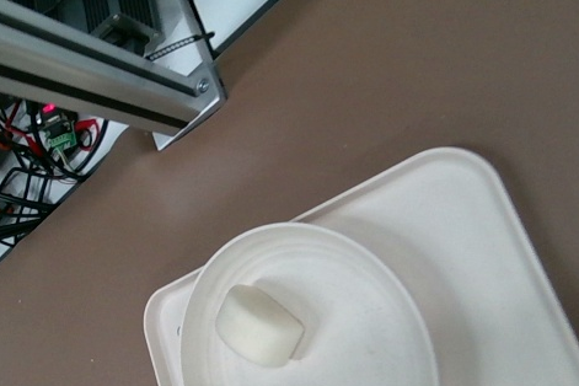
Which is further into the scene, the plate or the tray? Format: JSON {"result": "plate"}
What's the actual width across the bun (cm)? Format: JSON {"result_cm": 6.1}
Find the distance between the bun and the camera. [cm] Format: JSON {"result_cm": 32.7}
